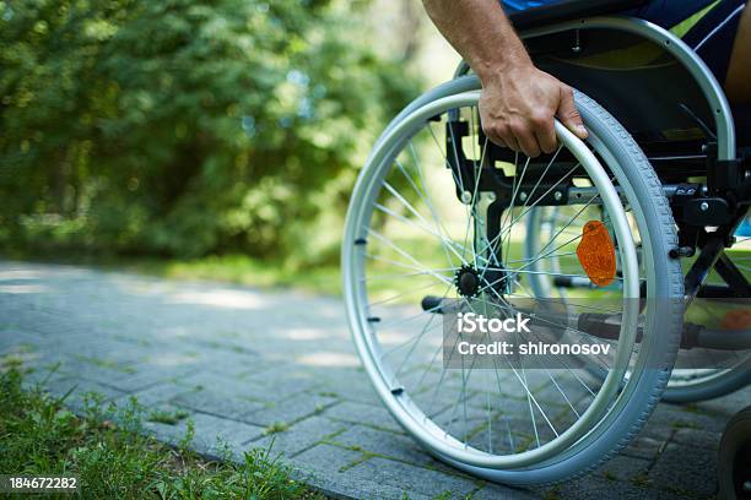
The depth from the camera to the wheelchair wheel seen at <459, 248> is 129.6cm.
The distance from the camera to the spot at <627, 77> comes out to 118.1cm.
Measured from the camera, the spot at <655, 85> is 116.4cm away.
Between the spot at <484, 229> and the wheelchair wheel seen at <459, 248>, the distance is 4.9cm.
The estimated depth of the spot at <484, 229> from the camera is 131.0cm.
